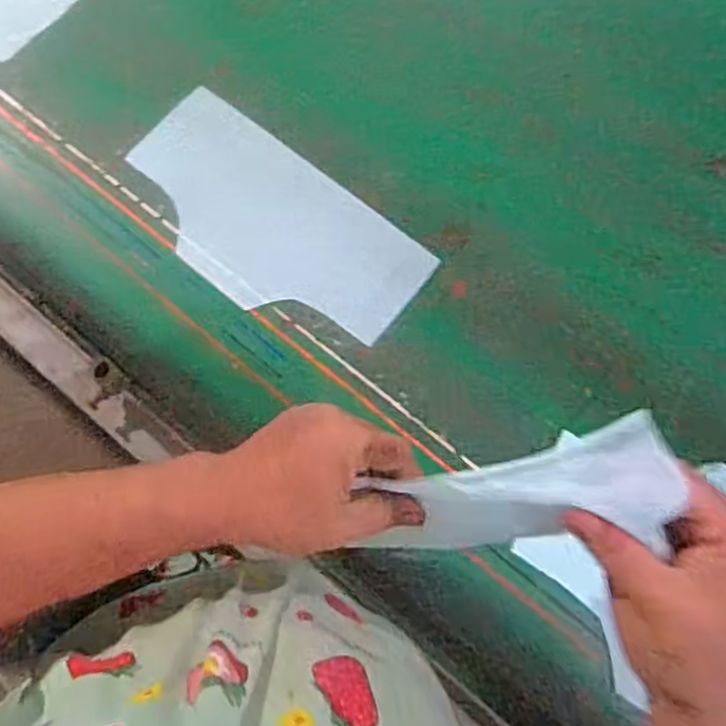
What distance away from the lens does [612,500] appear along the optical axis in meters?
0.397

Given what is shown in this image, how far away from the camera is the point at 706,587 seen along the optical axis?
39.2 centimetres

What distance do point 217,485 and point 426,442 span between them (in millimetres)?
276

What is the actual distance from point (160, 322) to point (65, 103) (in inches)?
11.05

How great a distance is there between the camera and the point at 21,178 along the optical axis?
2.134ft

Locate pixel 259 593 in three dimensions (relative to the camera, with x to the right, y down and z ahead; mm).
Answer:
(-71, 137, 460)

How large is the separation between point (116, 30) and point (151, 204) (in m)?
0.246

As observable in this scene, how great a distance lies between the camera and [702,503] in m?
0.396

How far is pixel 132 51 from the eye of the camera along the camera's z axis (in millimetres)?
709

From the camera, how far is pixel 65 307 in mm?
649

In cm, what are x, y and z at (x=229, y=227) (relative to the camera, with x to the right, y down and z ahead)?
(-14.1, -14.4, 66.5)

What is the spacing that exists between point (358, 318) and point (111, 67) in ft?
1.355

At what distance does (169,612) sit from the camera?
44.6cm

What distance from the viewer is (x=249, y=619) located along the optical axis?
1.407 ft

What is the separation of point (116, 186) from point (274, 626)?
0.457 m

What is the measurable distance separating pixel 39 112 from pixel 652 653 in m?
0.705

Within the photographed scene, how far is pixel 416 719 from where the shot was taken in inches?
17.02

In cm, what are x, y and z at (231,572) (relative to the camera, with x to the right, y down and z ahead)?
(-9.3, 13.1, 47.7)
